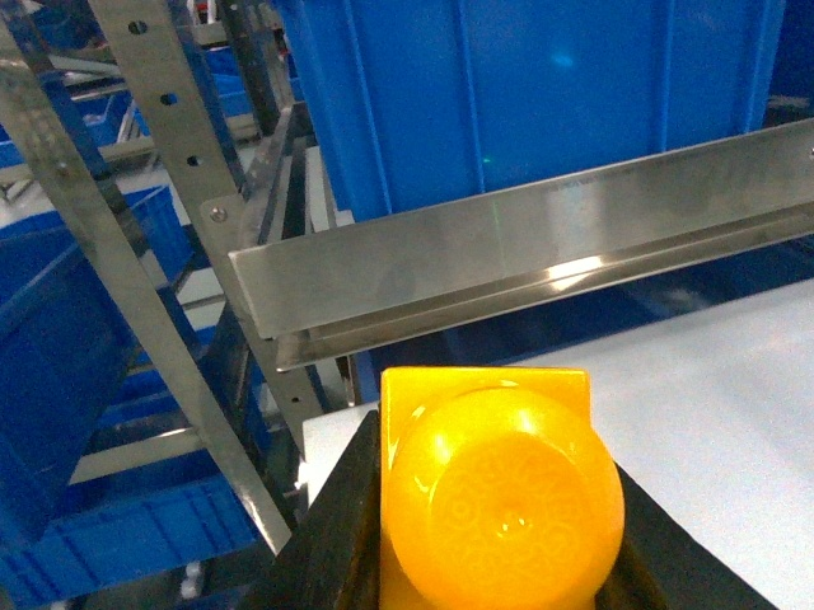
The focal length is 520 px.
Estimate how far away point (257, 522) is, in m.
0.695
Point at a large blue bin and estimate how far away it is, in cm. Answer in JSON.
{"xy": [441, 101], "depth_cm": 32.0}
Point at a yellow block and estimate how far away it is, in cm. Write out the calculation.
Position in the image: (504, 502)
Edges: (382, 488), (620, 488)
Size in pixels = 620 - 382 = 238 px
Actual size: about 3.1 cm
Distance = focal length * actual size / size in pixels = 520 * 3.1 / 238 = 6.8 cm
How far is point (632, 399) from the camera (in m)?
0.421
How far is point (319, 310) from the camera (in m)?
0.367
